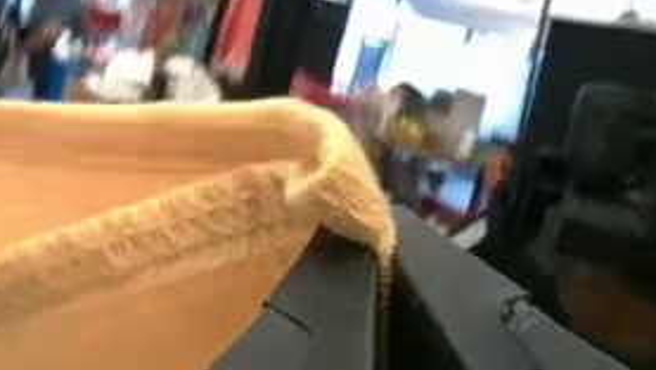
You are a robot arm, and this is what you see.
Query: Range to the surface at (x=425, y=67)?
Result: 400.6 centimetres
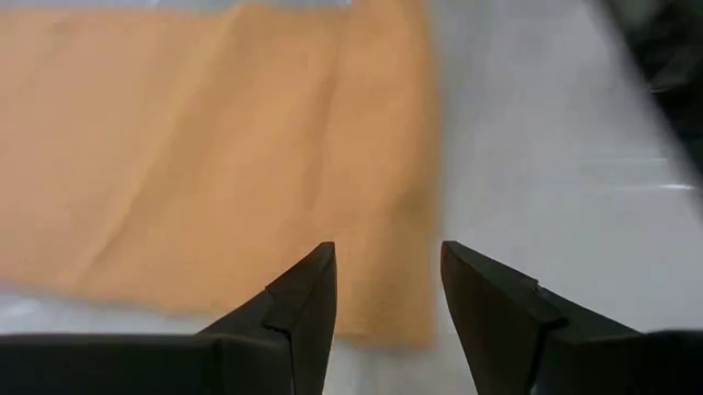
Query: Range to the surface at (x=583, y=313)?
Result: 6.3 centimetres
